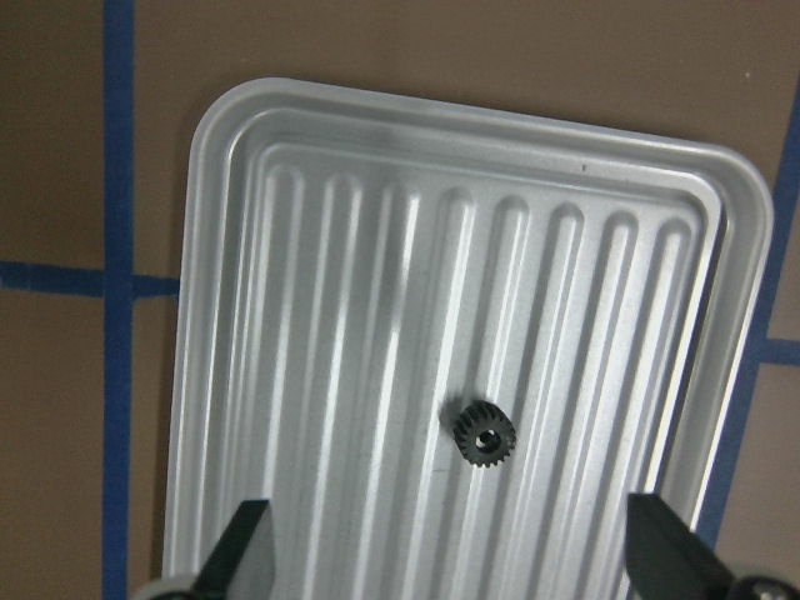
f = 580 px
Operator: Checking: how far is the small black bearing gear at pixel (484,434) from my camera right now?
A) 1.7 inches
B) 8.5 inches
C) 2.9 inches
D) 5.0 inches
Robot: B)
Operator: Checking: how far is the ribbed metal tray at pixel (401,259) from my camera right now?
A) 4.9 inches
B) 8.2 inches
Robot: B)
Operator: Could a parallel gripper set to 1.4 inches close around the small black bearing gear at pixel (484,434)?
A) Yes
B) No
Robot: A)
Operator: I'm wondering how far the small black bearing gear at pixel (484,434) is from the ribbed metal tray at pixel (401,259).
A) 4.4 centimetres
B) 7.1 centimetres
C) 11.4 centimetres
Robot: B)
